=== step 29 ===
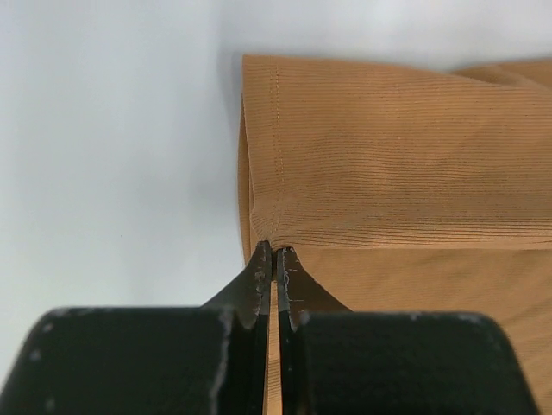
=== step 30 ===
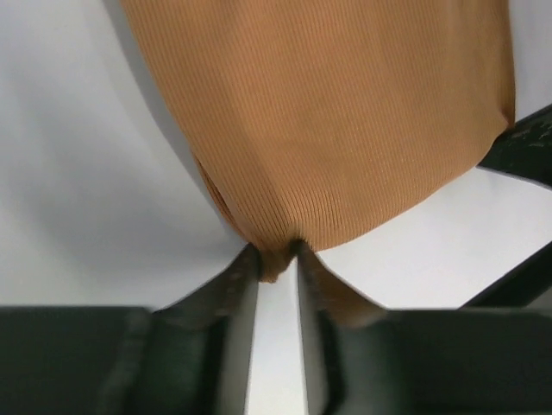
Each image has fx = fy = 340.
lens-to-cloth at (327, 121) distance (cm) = 13.9
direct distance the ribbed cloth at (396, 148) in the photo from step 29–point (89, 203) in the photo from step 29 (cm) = 16.2
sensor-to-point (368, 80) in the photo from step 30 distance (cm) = 14.1
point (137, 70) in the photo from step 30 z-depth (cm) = 12.0
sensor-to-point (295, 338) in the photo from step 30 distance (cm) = 17.1
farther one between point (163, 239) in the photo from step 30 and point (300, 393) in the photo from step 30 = point (300, 393) in the photo from step 30
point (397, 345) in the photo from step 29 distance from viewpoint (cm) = 3.2
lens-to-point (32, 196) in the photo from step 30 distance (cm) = 11.6
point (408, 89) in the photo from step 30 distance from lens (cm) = 14.9
